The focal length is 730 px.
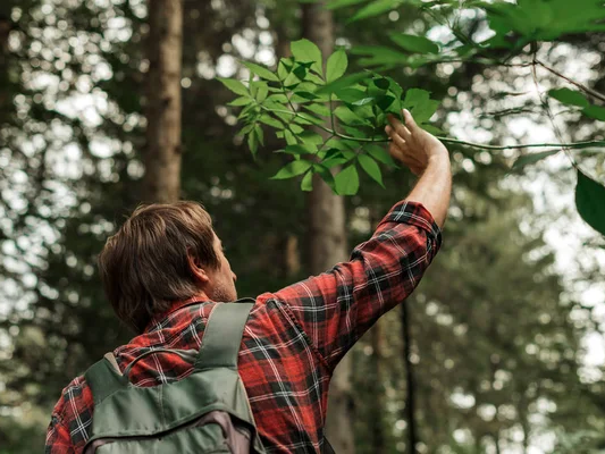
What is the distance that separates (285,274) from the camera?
34.6ft

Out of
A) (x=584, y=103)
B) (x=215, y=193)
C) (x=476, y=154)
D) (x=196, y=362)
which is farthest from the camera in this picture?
(x=215, y=193)

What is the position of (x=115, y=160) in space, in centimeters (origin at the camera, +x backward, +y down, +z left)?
(-1007, -92, 260)

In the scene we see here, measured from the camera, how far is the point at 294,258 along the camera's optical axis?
13609mm

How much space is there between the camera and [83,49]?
296 inches

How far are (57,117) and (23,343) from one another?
4.07 m

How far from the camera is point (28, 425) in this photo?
23.1 meters

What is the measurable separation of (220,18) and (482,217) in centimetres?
524

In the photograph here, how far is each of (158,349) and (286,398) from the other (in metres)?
0.32

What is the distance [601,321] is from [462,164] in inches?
252

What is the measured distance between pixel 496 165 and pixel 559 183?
2.25 m

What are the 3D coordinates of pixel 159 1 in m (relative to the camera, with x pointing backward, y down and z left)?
(-5.57, -1.73, 1.10)

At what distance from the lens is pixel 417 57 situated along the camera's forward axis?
1469 millimetres

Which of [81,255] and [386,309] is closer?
[386,309]

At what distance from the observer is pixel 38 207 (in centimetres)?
892

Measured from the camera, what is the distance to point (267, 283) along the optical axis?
8.40m

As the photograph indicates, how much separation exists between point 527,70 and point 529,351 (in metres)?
18.2

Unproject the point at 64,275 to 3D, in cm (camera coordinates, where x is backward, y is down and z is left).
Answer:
(-896, 60, 295)

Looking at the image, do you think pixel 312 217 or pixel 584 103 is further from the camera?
pixel 312 217

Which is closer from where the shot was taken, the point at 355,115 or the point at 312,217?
the point at 355,115

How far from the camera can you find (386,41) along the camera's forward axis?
9.05m

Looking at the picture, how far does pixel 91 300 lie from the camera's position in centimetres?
899

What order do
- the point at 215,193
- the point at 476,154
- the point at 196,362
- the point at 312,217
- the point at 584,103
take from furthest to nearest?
1. the point at 215,193
2. the point at 476,154
3. the point at 312,217
4. the point at 196,362
5. the point at 584,103
